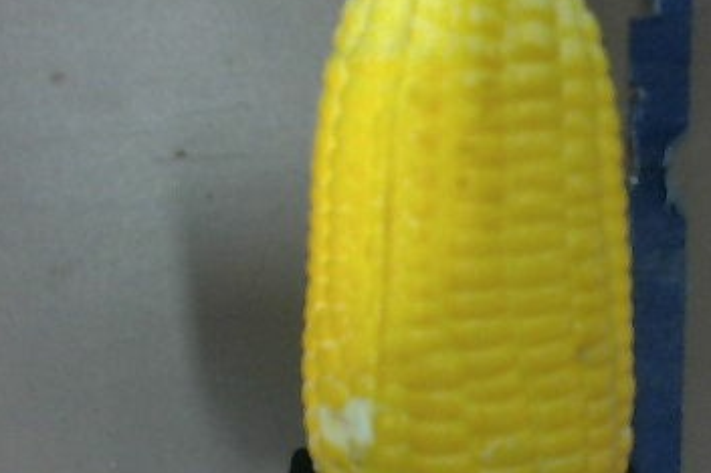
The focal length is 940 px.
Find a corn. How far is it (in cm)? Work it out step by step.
Location: (469, 372)
Endpoints: (314, 204), (625, 204)
Size in pixels = 625 - 314 = 311 px
True size ~ 4.0 cm
Depth = focal length * true size / size in pixels = 940 * 4.0 / 311 = 12.1 cm
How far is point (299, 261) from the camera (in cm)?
15.8
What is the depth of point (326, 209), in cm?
12.0
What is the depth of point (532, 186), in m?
0.11
